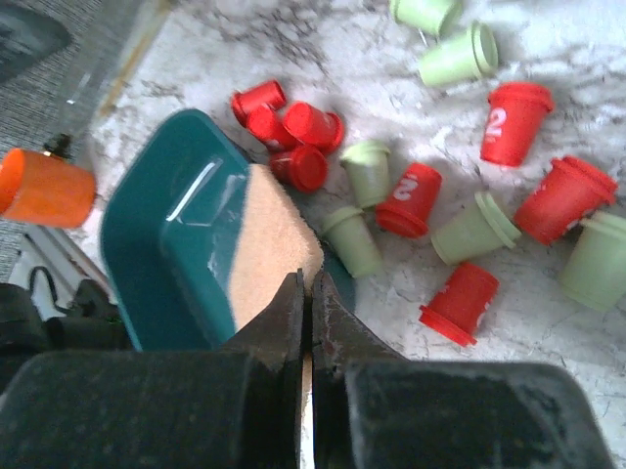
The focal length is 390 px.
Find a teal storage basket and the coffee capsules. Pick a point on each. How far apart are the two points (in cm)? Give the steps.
Teal storage basket: at (157, 243), depth ≈ 39.0 cm
Coffee capsules: at (474, 229), depth ≈ 21.4 cm
Offset across the image ≈ 24.9 cm
Depth offset = 39.0 - 21.4 = 17.6 cm
Total distance = sqrt(offset across the image^2 + depth offset^2) = sqrt(24.9^2 + 17.6^2) = 30.5 cm
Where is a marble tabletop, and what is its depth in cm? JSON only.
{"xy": [588, 59], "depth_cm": 22.6}
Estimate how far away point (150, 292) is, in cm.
34.0
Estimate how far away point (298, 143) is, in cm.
31.3
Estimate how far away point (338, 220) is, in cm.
25.5
